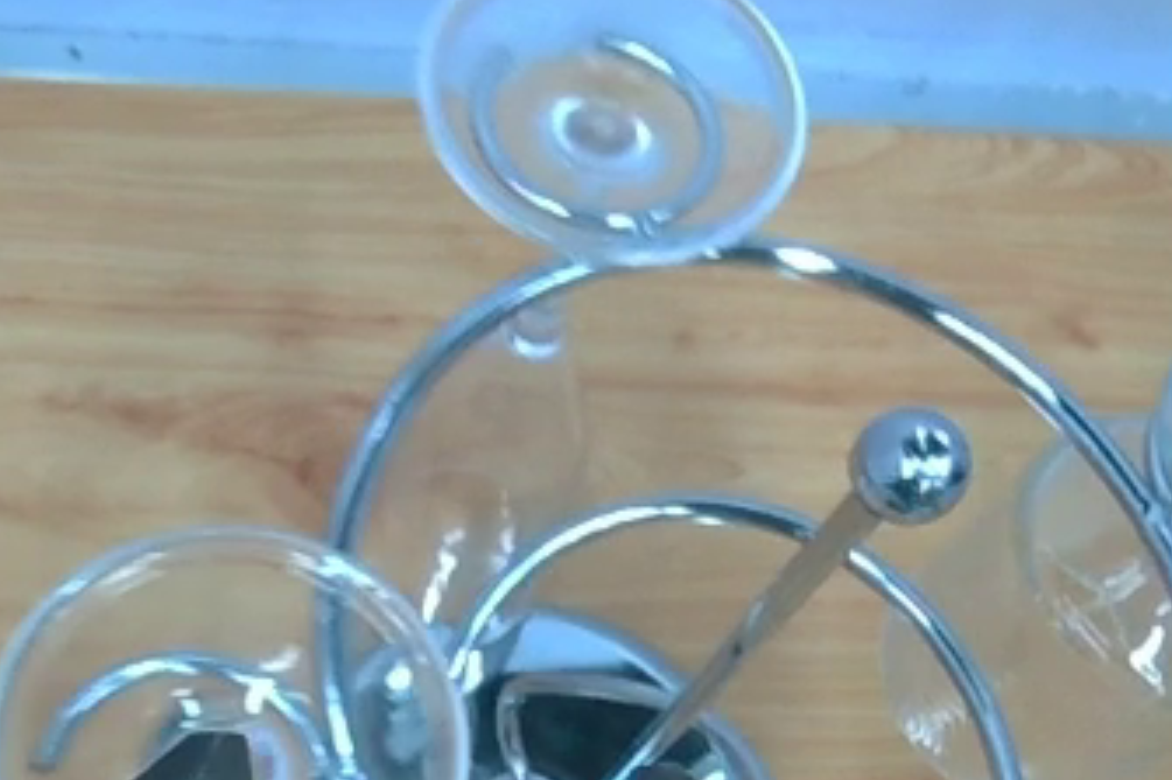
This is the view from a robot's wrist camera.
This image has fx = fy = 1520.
How far should the jaws open to grab the round chrome ball knob (inches)? Number only.
0.5
